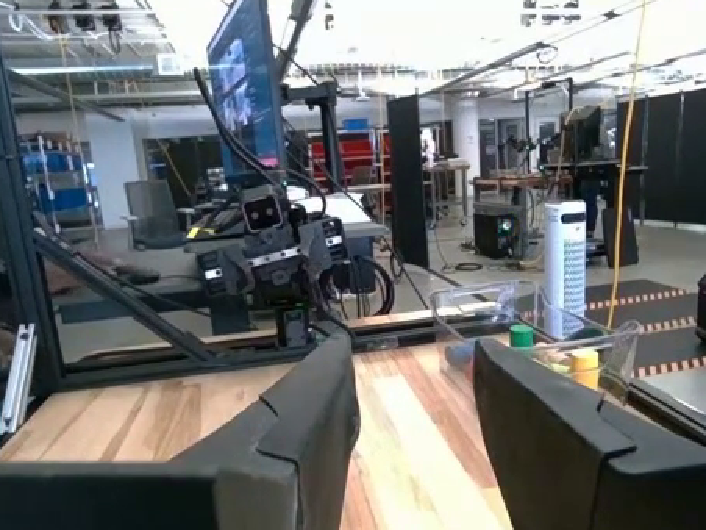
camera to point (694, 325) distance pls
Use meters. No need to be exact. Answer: 2.99 m.
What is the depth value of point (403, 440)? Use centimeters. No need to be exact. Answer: 55 cm.
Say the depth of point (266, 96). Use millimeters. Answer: 1037 mm.
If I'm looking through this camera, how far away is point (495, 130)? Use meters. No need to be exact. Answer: 5.20 m.
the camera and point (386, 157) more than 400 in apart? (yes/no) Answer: No.
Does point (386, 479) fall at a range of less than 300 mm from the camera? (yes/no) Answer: No.
